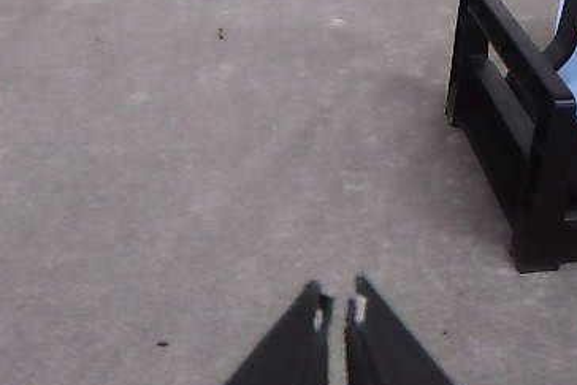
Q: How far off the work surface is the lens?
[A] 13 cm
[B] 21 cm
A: [B]
